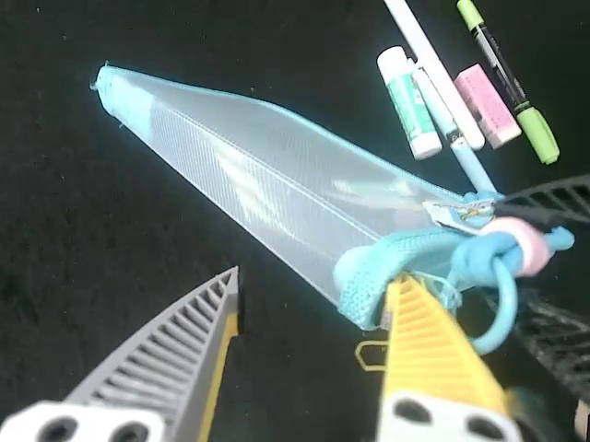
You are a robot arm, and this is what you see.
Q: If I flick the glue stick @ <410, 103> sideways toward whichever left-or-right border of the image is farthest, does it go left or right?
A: Left
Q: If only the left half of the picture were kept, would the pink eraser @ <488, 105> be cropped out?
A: Yes
